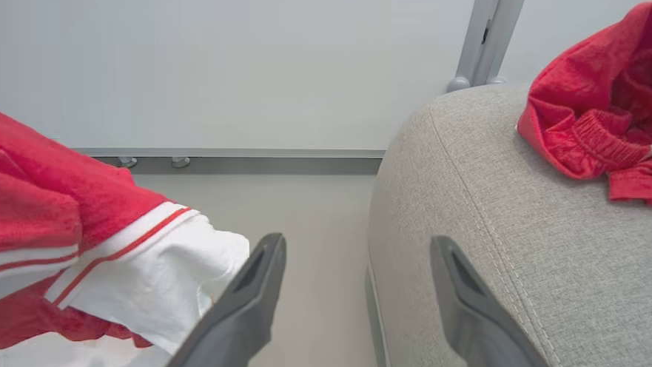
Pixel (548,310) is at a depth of 8 in.
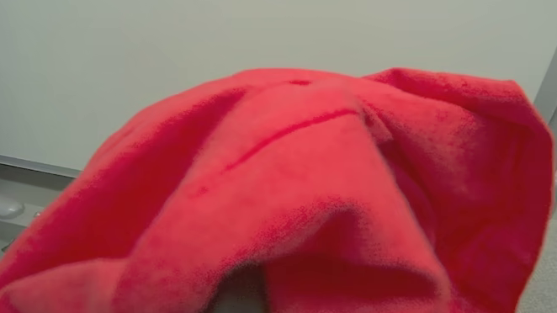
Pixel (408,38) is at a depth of 22 in.
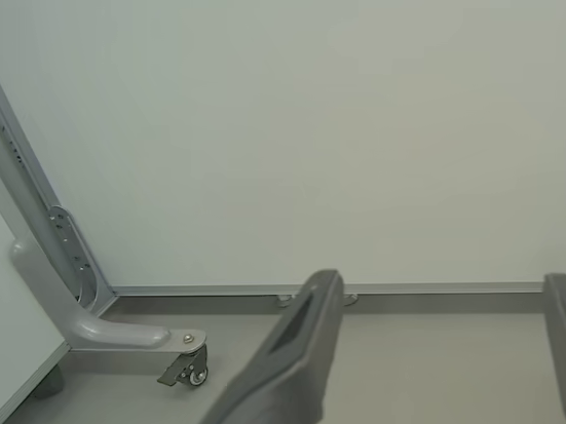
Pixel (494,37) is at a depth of 22 in.
